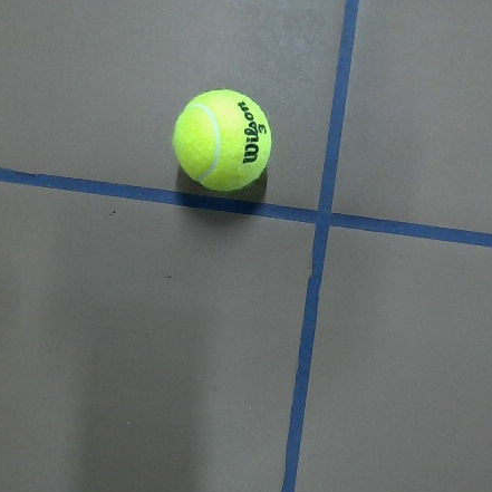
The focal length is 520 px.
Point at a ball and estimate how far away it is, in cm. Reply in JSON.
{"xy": [222, 129], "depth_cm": 32.8}
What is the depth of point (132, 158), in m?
0.394
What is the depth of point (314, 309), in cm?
38.7
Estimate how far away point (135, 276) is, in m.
0.389
